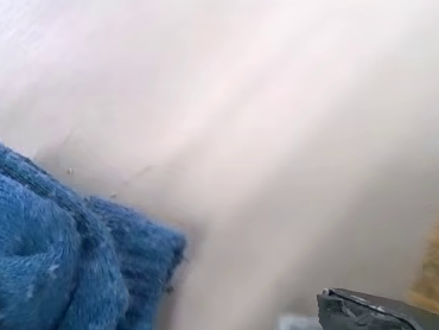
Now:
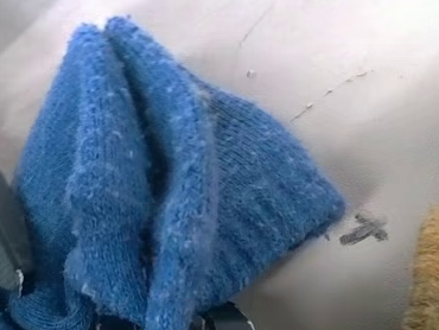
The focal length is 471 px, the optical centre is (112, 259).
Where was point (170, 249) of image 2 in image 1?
moved
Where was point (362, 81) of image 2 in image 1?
[146, 172]
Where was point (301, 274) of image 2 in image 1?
hidden
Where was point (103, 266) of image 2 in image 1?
moved
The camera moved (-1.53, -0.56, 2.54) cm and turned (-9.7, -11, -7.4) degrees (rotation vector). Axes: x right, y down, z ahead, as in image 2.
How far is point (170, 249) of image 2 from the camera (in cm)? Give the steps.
In image 1: it moved, so can't triangulate
Depth by eye ≈ 7.4 cm
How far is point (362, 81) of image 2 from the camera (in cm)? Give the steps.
In image 1: (146, 172)
Lens distortion: small
Without the rotation = (146, 172) rotated by (9.7, 11, 7.4) degrees = (261, 93)
Disparity in x = 261 - 362 = -101 px
Pixels from centre = 261 - 112 = 149 px
Depth = (focal length · move right - pixels from centre · move ahead) / disparity = (471 · (-1.53) - 149 · 2.54) / (-101) = (-720.63 - 378.46) / (-101) = -1099.09 / (-101) = 10.9 cm
